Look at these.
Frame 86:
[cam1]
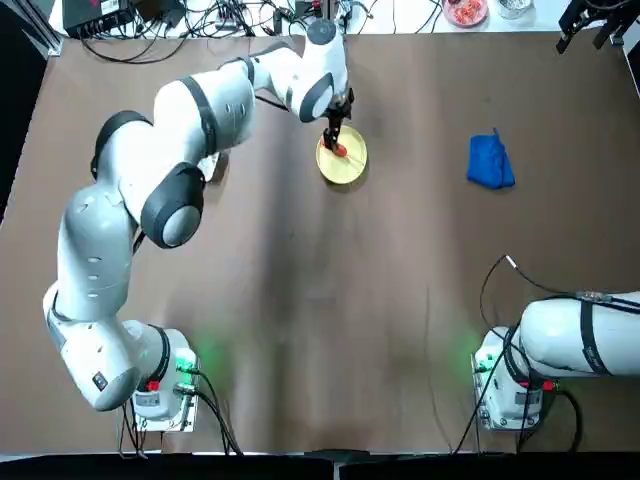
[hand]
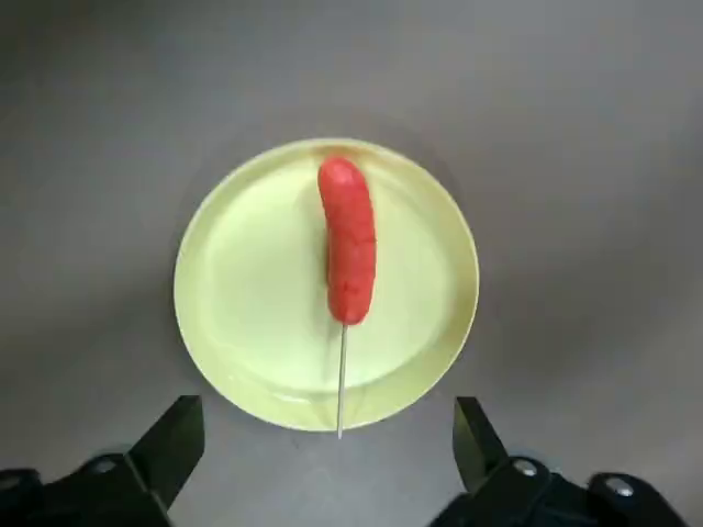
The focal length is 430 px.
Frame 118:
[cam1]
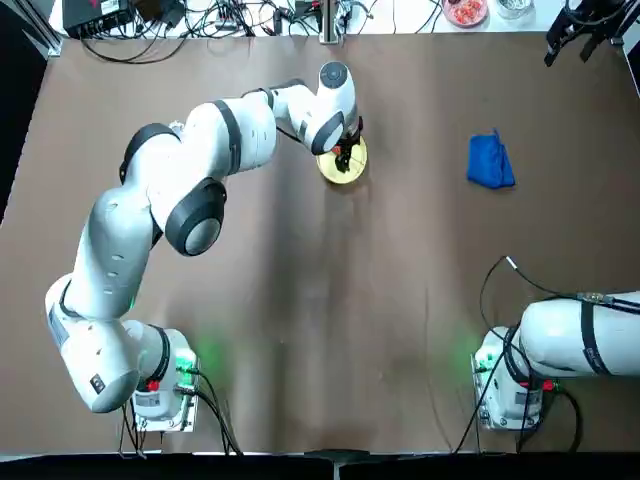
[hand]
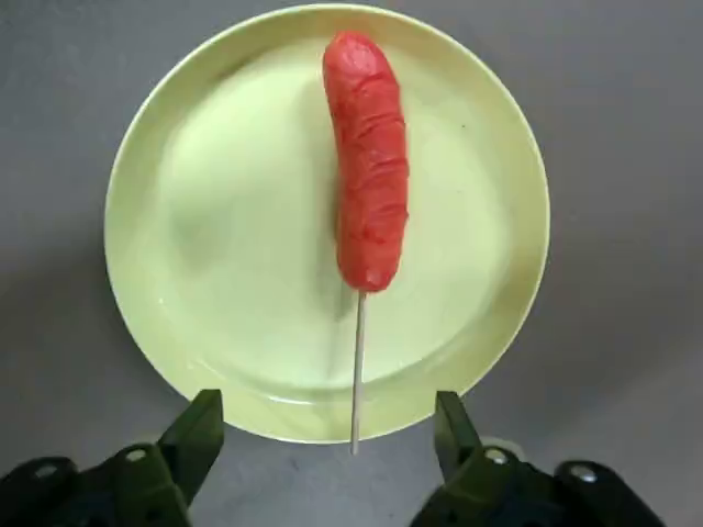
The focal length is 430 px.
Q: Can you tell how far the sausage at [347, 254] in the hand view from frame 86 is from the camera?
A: Approx. 0.239m
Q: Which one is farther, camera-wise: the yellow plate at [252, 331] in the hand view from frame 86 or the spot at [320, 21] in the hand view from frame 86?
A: The yellow plate at [252, 331] in the hand view from frame 86
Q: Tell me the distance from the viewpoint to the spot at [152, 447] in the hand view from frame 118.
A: Approx. 0.108m
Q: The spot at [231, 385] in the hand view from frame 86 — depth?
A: Approx. 0.269m
